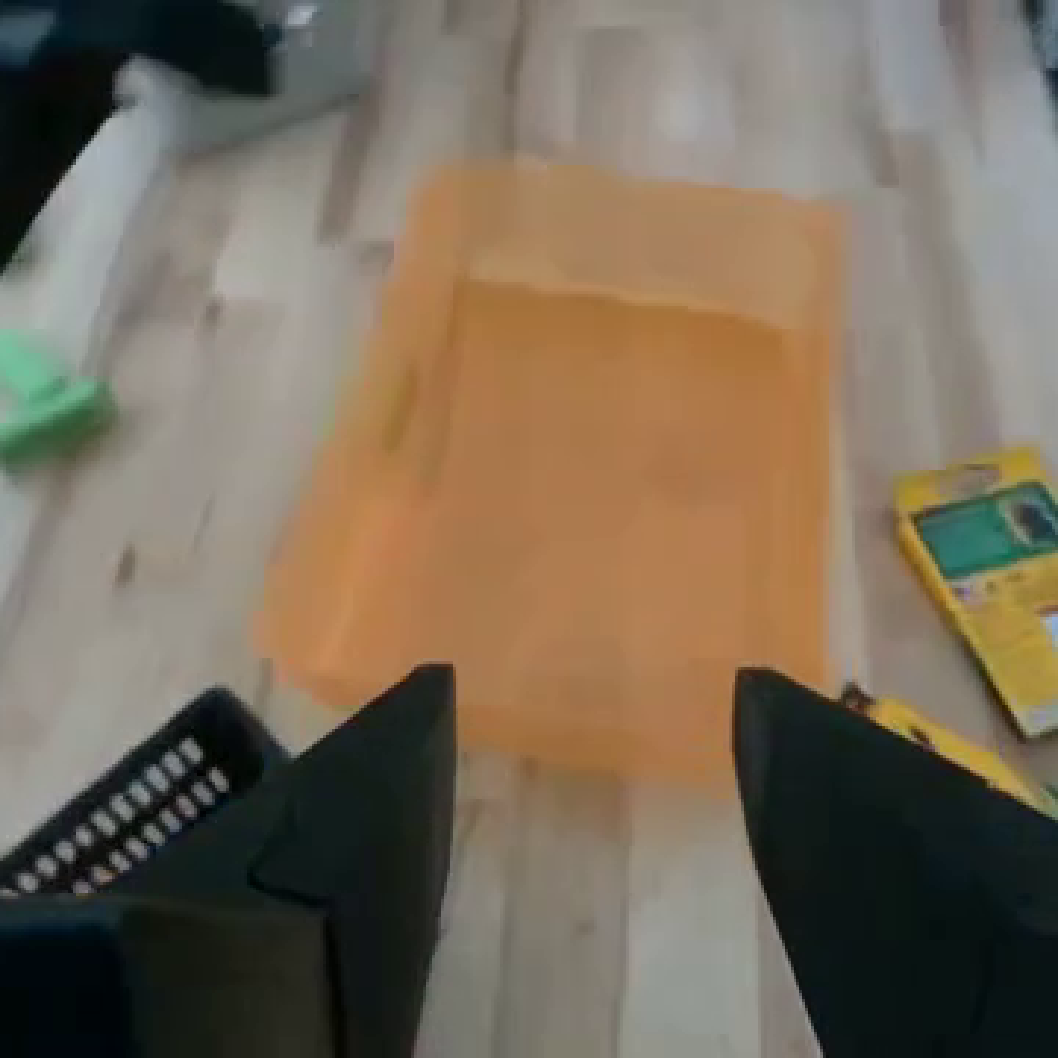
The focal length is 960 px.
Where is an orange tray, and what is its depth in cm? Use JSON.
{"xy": [589, 474], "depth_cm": 41.8}
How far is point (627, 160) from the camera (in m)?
0.52
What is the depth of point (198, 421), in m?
0.44
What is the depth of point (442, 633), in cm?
38.1
